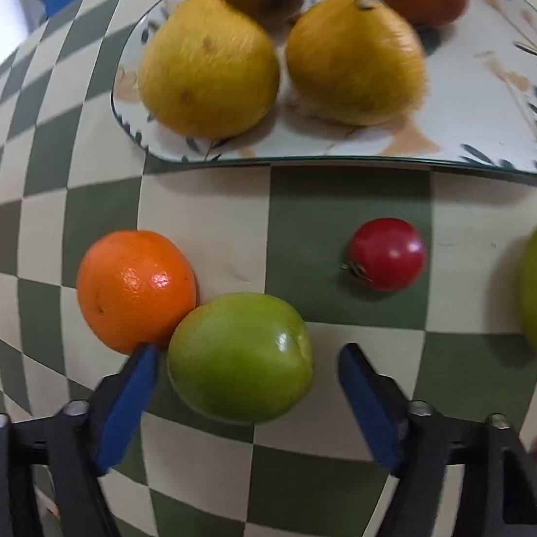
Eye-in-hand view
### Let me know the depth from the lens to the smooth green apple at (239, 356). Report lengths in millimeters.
99 millimeters.

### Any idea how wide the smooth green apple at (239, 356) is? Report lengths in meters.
0.055 meters.

